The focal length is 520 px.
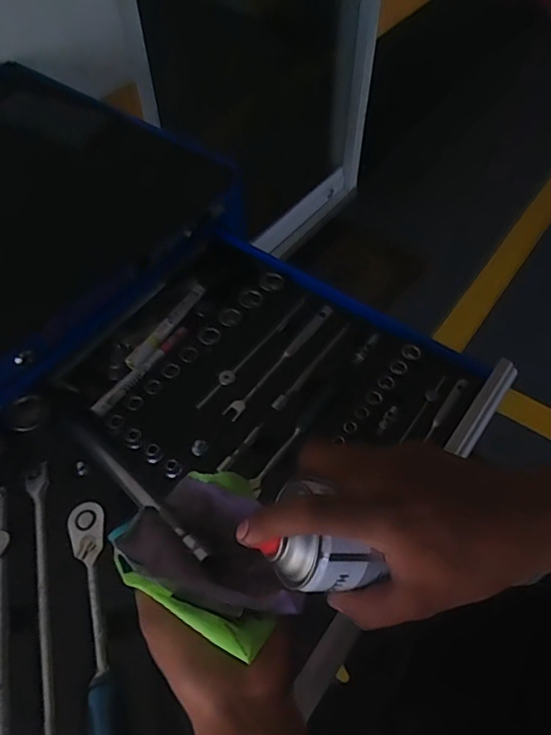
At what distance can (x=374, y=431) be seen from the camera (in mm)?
527

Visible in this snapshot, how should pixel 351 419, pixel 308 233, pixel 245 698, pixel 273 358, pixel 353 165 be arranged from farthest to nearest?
pixel 308 233 > pixel 353 165 > pixel 273 358 > pixel 351 419 > pixel 245 698

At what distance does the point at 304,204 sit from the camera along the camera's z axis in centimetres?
214.1

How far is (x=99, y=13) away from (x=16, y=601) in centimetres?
95.2

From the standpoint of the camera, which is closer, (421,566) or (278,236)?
(421,566)

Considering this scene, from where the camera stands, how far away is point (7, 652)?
15.90 inches

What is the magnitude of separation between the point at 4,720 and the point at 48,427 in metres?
0.231

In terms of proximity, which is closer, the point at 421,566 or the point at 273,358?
the point at 421,566

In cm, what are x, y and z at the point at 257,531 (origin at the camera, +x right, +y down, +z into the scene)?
(-1.0, 9.4, 30.0)

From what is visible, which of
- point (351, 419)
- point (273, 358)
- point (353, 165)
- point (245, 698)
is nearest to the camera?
point (245, 698)

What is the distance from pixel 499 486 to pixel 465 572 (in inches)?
2.61

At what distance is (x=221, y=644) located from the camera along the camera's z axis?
0.986ft

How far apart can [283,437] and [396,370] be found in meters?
0.142

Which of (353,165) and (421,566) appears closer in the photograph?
(421,566)

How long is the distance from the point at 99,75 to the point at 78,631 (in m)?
0.985

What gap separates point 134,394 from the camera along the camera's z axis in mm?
533

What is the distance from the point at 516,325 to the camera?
1.848 metres

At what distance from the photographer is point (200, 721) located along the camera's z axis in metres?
0.293

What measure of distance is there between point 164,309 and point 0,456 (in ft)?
0.782

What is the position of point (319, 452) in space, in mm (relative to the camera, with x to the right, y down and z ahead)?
(28, 54, 335)

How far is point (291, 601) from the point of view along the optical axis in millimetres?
311

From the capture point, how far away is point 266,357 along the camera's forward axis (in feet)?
1.907

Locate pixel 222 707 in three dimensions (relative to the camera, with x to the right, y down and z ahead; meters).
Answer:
(-0.029, 0.186, 0.287)
